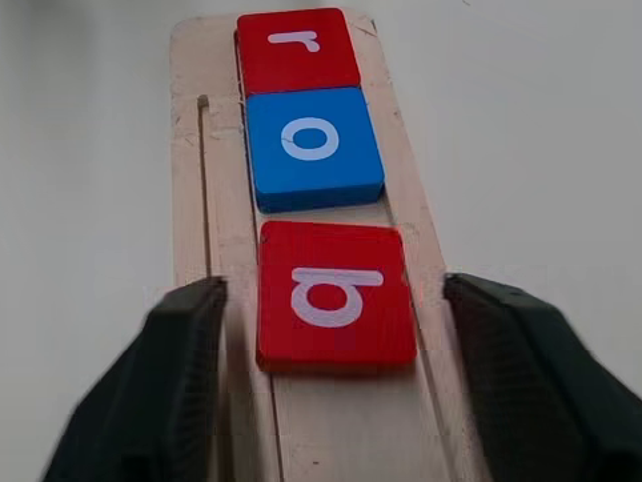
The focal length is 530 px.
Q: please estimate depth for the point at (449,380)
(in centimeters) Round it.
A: About 10 cm
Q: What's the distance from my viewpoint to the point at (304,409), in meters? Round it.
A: About 0.10 m
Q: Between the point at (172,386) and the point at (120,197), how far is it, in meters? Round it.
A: About 0.08 m
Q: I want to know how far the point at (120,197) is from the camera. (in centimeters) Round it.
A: About 13 cm
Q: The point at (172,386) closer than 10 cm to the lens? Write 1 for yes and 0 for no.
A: 1
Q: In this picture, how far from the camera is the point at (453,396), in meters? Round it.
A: About 0.10 m
